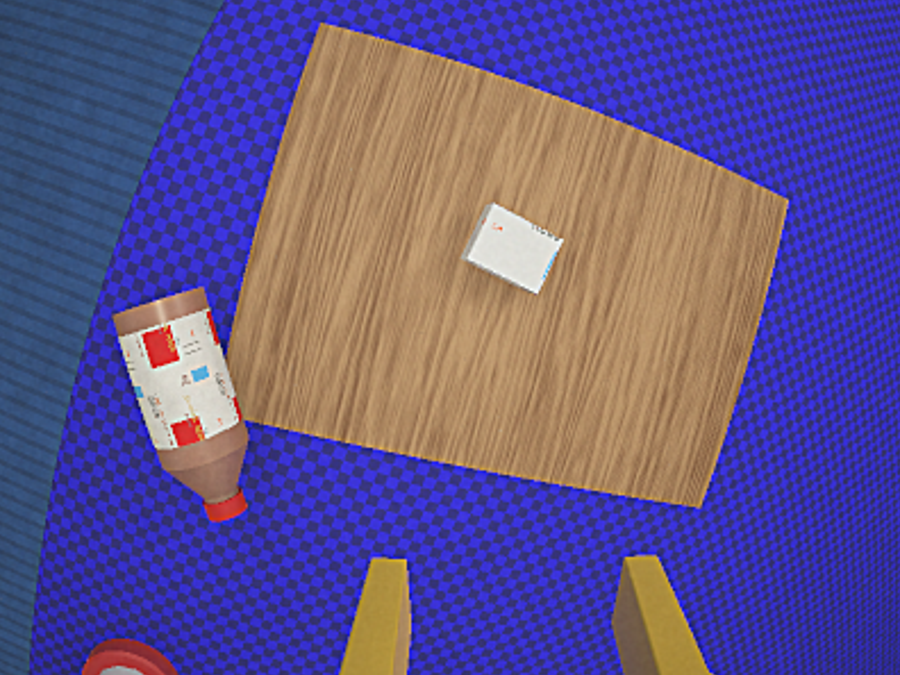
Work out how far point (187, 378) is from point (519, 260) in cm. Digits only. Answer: 23.9
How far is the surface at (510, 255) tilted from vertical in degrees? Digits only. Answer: 90
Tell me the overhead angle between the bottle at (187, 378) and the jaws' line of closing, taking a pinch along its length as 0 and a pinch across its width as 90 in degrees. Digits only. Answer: 76
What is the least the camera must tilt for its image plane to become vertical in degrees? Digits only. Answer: 77
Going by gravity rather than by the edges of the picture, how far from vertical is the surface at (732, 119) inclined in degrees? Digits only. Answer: 90
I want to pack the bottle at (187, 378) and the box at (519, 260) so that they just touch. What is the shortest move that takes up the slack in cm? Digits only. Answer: 17.9
